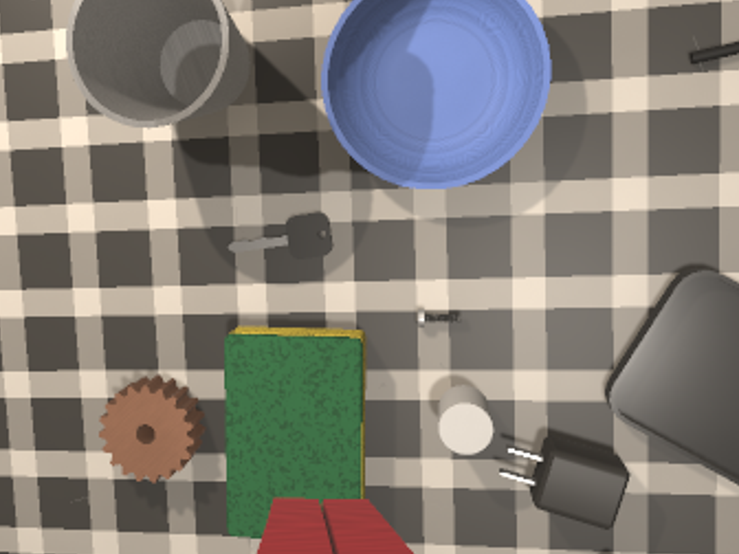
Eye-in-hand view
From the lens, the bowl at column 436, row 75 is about 0.43m away.
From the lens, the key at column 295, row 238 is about 0.44m away.
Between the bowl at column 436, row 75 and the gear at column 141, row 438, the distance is 0.24m.
